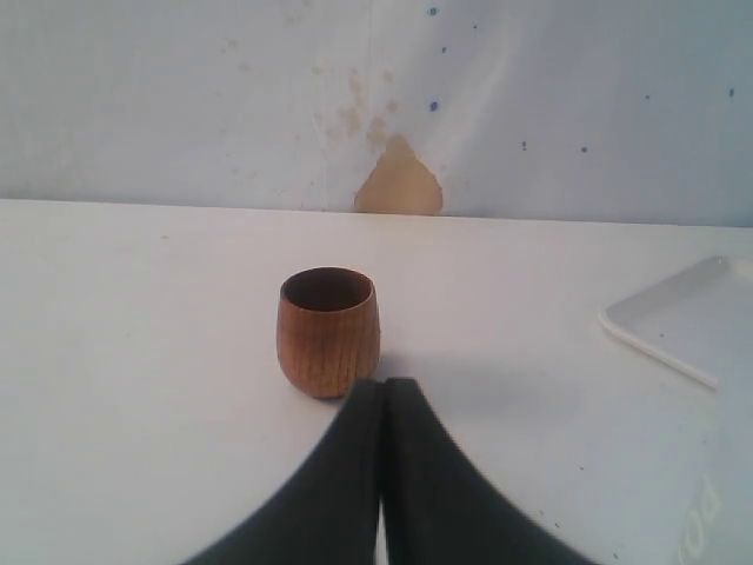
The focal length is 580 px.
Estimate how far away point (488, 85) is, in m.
0.650
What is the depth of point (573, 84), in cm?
64.6
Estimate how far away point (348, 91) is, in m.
0.658
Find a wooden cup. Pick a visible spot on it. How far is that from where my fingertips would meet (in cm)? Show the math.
Where the fingertips would meet: pixel (382, 411), depth ≈ 12.0 cm
Wooden cup: pixel (331, 365), depth ≈ 38.3 cm
Forward = object depth - fingertip depth = 38.3 - 12.0 = 26.3 cm
Right of the fingertips ≈ -3.1 cm
Down from the fingertips ≈ 4.0 cm
Total distance = √(forward² + right² + down²) = √(26.3² + (-3.1)² + 4.0²) = 26.8 cm
